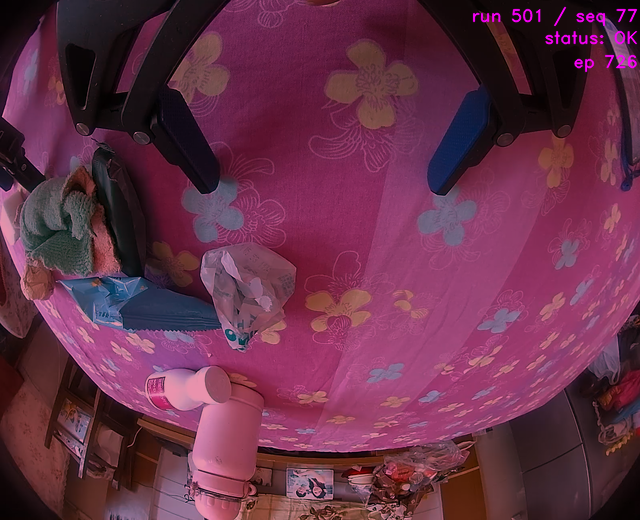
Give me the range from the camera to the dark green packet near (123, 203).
96 millimeters
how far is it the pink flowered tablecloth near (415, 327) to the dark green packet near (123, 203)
209 millimeters
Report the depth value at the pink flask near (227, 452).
172 millimeters
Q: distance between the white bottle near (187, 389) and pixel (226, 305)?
155 millimeters
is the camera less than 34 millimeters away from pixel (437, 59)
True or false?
false
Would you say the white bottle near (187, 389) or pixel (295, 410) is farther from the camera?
pixel (295, 410)
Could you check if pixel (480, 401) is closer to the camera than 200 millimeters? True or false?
false
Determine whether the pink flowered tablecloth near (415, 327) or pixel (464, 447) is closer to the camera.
the pink flowered tablecloth near (415, 327)
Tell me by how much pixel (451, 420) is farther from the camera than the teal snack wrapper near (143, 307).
266 millimeters
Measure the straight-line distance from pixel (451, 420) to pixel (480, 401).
91 millimeters
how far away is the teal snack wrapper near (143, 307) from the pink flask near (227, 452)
181 millimeters
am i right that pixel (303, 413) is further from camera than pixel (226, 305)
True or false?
true
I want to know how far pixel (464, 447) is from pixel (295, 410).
1228 millimeters
